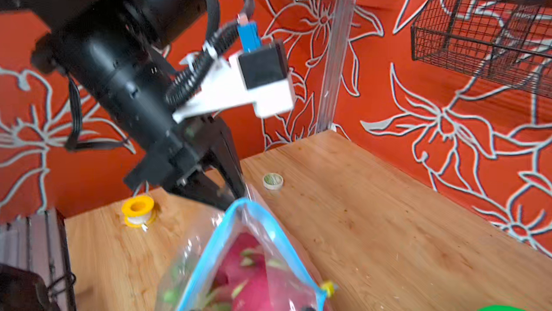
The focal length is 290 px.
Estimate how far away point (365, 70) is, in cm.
77.8
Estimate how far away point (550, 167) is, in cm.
51.9
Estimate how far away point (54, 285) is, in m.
0.441
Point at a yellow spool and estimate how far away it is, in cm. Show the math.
Position in the image: (137, 209)
Edges: (124, 215), (154, 208)
Size in the image = sqrt((154 - 124)**2 + (215 - 208)**2) = 31 px
True size ~ 5.4 cm
Distance = focal length * true size / size in the image = 290 * 5.4 / 31 = 50.5 cm
